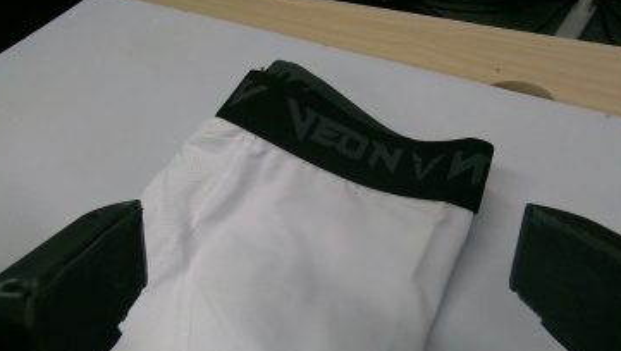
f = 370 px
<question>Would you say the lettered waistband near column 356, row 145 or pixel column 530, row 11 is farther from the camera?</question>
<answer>Pixel column 530, row 11 sits farther back.</answer>
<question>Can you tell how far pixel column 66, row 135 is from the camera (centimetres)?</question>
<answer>Looks like 31.0 cm.</answer>
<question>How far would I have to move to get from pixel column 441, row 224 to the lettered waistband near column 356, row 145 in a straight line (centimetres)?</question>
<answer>Estimated: 5.9 cm.</answer>
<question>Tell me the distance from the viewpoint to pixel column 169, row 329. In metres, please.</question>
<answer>0.182 m from the camera.</answer>
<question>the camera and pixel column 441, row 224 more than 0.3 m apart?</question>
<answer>No</answer>
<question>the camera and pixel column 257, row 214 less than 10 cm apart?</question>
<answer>No</answer>
